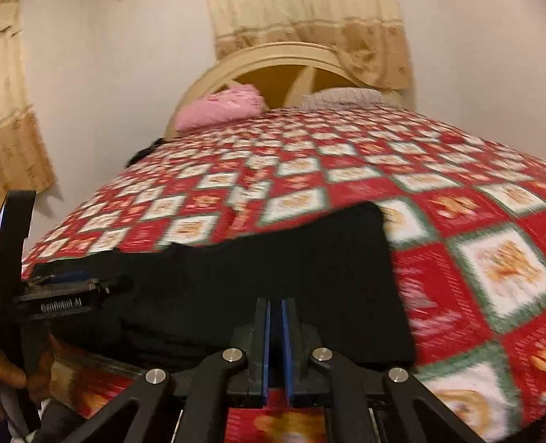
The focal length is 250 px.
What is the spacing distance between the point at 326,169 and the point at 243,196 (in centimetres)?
16.9

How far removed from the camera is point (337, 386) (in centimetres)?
5.8

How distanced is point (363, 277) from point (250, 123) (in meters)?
1.348

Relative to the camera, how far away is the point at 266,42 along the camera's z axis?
155.2 centimetres

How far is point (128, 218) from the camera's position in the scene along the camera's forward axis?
47.6 centimetres

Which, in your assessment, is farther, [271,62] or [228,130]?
[271,62]

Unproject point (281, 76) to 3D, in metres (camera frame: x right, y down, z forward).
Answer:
(0.066, -1.096, 1.646)

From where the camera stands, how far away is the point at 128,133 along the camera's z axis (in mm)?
1954

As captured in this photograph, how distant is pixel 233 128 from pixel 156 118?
1.091m

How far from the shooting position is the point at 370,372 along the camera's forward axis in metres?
0.066

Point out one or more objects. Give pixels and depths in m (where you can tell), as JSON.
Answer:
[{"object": "pink pillow", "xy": [221, 110], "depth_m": 1.450}, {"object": "beige patterned curtain", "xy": [302, 7]}, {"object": "pale grey pillow", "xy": [344, 98], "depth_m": 1.408}, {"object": "white wall", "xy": [116, 63], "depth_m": 1.611}, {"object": "cream arched headboard", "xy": [270, 53], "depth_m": 1.565}, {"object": "checkered bedspread", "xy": [471, 221], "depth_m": 0.181}]

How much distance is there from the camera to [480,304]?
11.6 cm

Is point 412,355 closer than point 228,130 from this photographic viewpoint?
Yes

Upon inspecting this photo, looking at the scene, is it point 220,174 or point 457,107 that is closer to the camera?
point 220,174

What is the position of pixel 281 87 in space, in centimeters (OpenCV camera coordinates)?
(6.7, -102.1, 168.8)

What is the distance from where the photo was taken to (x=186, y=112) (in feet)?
4.939

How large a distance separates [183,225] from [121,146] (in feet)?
7.099

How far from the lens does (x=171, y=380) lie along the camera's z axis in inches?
2.43
